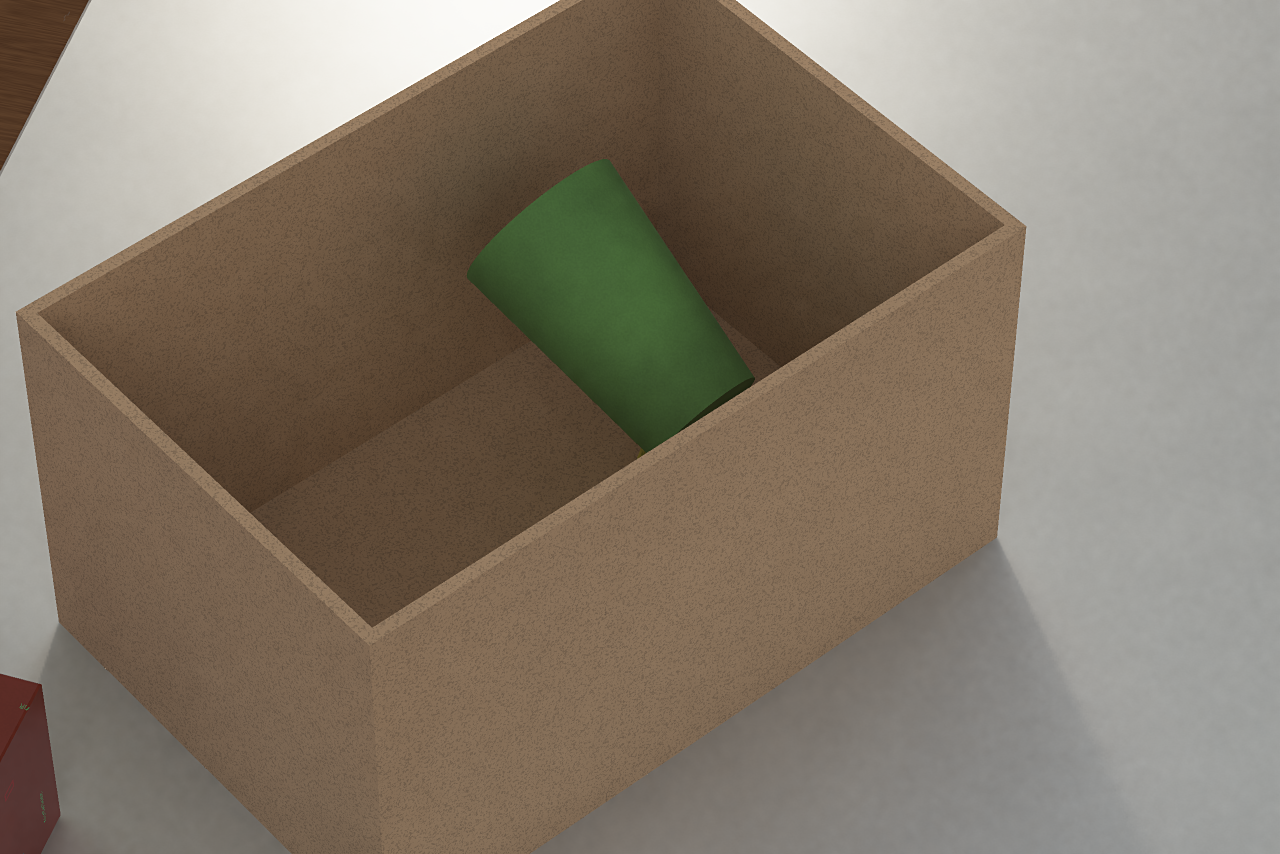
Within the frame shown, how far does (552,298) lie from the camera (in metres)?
1.685

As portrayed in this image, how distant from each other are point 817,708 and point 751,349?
0.182 m

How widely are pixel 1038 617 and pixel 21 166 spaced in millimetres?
475

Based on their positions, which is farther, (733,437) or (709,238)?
(709,238)

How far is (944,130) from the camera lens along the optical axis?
192.1 centimetres

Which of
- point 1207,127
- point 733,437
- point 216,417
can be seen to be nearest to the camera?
point 733,437

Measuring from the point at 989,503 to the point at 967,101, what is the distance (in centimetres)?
24.8

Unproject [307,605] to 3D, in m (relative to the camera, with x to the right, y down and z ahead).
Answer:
(-0.111, 0.060, 1.536)

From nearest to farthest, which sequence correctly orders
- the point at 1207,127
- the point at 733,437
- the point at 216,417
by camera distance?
the point at 733,437
the point at 216,417
the point at 1207,127

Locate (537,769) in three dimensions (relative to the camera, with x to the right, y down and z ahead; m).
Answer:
(-0.036, 0.122, 1.633)

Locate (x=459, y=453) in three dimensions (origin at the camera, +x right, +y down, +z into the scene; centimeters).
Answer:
(-7.1, 1.0, 179.3)

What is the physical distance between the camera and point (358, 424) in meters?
1.786

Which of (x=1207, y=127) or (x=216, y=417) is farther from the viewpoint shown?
(x=1207, y=127)

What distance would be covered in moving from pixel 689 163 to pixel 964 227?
0.170m

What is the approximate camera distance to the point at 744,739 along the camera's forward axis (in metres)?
1.701

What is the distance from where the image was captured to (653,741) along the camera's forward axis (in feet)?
5.509

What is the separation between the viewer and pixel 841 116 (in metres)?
1.694

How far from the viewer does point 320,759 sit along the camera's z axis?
1.596m

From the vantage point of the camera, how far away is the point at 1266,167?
1.906 m

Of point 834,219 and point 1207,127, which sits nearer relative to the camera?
point 834,219

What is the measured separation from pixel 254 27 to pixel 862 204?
361mm

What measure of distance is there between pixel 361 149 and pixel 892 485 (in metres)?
0.231

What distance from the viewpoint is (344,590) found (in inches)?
68.72
